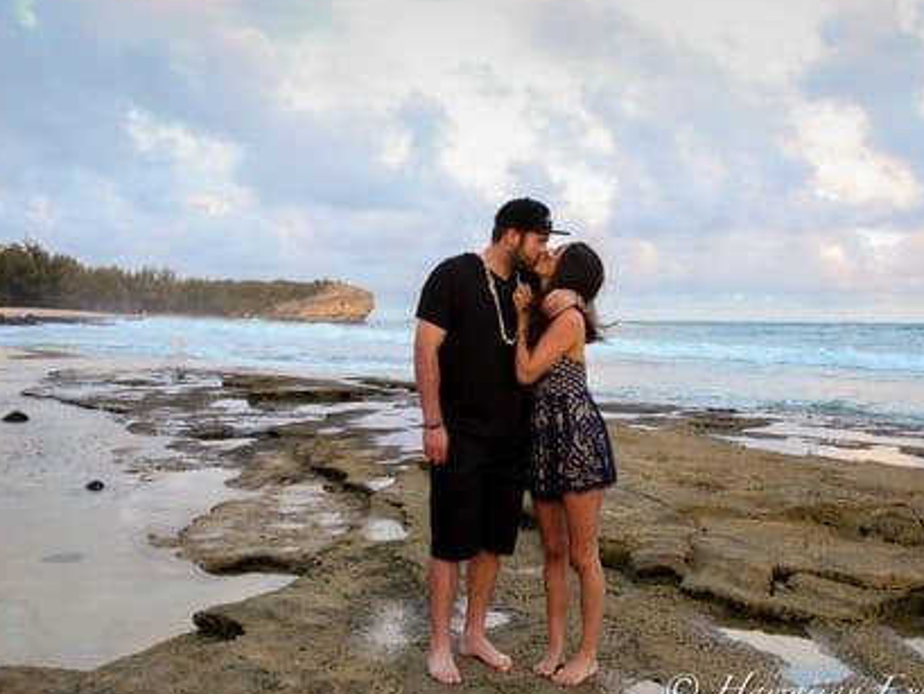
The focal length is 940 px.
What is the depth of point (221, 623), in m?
4.66
